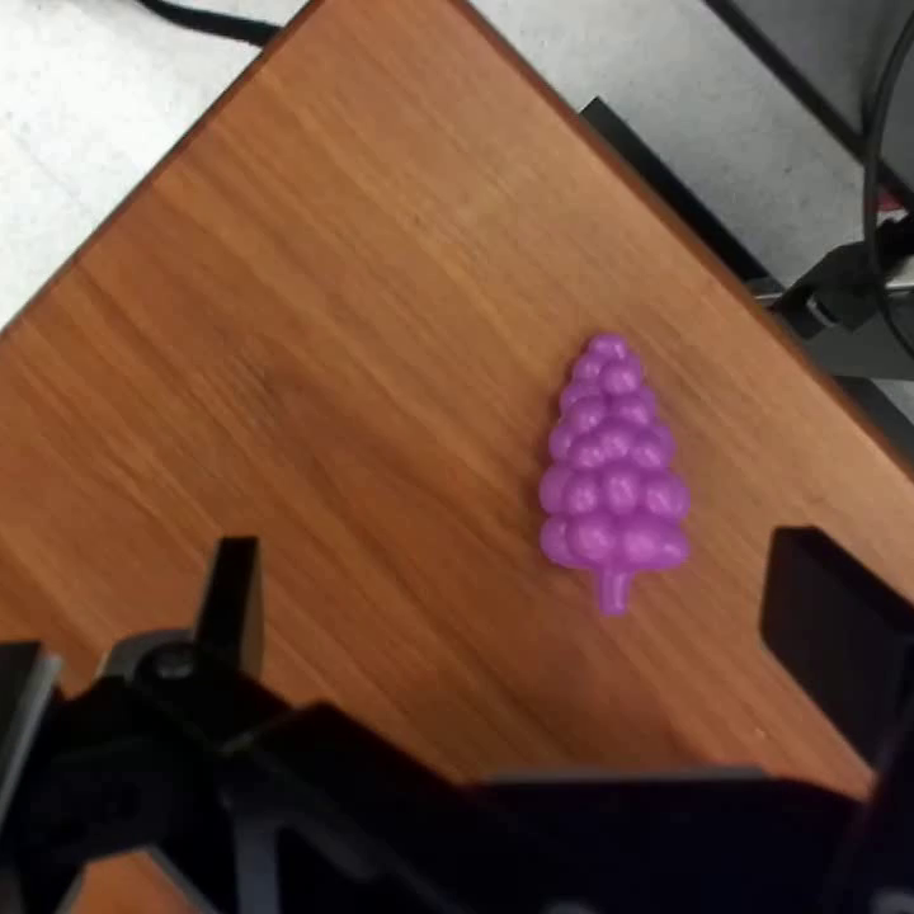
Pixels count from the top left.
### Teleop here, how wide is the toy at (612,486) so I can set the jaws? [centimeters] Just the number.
3.7

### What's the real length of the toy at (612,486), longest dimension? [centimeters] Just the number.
8.6

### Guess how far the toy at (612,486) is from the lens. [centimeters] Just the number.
26.6

